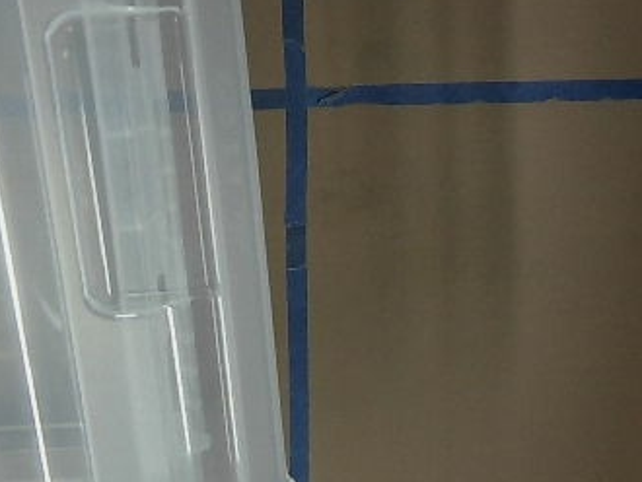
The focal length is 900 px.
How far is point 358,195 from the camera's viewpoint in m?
0.440

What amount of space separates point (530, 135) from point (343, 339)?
0.135 metres

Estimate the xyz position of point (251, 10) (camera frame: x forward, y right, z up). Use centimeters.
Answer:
(41.4, -3.2, 10.6)

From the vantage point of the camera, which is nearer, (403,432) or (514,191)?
(514,191)

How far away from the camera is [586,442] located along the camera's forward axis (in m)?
0.481

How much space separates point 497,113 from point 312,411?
0.176 m

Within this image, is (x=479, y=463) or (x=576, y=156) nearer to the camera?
(x=576, y=156)

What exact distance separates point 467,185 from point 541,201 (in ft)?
0.122

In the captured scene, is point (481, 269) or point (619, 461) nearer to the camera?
point (481, 269)

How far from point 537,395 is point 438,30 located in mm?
193

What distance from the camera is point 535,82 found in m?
0.431

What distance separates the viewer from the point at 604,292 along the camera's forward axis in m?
0.460

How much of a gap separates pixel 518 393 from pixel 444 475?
5.9cm

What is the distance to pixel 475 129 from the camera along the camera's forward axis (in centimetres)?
43.5

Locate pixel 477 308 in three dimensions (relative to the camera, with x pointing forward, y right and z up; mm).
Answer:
(459, 78, -34)

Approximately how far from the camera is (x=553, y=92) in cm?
43.3

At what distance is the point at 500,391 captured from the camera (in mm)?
471

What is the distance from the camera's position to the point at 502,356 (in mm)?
466

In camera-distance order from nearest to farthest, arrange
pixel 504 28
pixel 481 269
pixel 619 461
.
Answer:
pixel 504 28 → pixel 481 269 → pixel 619 461

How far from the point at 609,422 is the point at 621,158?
0.457 feet

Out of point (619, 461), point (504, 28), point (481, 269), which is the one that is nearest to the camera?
point (504, 28)

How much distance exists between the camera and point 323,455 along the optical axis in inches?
18.74

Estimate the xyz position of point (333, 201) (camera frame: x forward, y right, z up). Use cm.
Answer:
(44.0, 0.6, 1.9)
